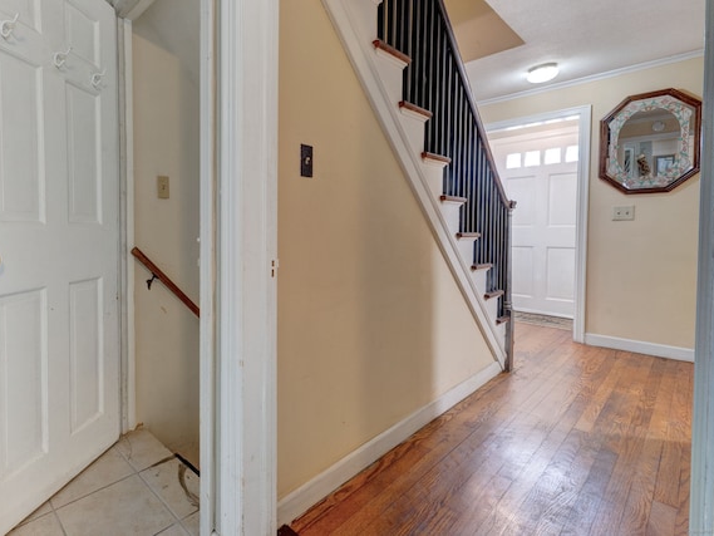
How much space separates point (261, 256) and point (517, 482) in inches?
50.2

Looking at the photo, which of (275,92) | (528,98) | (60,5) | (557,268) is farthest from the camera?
(557,268)

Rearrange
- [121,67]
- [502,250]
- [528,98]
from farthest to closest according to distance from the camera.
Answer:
[528,98]
[502,250]
[121,67]

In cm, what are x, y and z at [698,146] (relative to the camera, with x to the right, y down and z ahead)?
(242, -86, 277)

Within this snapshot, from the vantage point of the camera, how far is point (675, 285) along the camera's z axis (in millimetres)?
2895

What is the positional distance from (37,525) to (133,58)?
5.98ft

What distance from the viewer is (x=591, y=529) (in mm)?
1225

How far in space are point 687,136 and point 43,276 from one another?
3918mm

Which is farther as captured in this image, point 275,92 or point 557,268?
point 557,268

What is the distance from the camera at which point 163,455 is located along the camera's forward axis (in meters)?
1.60

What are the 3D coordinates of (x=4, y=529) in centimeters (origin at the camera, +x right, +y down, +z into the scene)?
(-108, 80, 115)

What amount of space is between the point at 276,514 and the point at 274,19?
140 cm

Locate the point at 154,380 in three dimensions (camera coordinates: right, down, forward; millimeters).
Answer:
(-949, 530, 1786)

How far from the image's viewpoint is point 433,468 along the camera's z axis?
1.52 metres

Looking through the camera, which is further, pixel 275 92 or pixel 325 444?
pixel 325 444

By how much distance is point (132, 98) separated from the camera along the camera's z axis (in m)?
1.70

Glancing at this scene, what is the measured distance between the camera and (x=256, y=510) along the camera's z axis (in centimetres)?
103

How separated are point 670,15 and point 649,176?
3.63 feet

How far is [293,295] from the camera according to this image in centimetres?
120

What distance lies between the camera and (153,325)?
178cm

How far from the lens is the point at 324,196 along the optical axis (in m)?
1.28

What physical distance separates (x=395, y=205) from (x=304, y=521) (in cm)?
118

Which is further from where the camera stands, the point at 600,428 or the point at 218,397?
the point at 600,428
